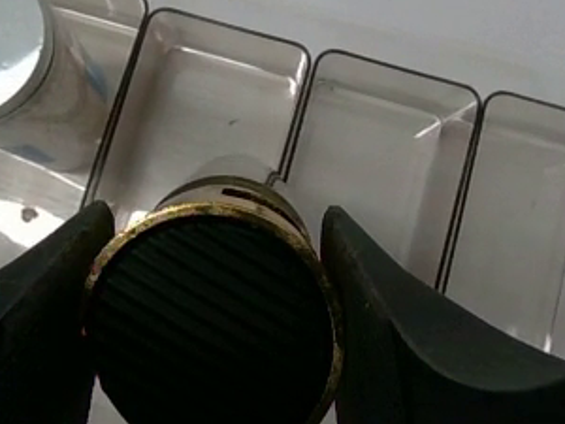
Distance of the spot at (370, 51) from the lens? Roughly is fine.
About 0.39 meters.
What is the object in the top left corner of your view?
a silver-topped cylindrical container
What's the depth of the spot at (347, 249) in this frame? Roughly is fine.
Estimated at 0.12 meters.
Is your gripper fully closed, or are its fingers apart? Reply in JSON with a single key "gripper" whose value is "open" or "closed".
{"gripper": "open"}
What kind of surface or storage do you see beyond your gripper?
clear plastic compartments on a pale surface
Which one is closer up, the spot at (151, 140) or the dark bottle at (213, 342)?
Pretty sure it's the dark bottle at (213, 342).
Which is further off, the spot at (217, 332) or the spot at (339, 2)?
The more distant is the spot at (339, 2).
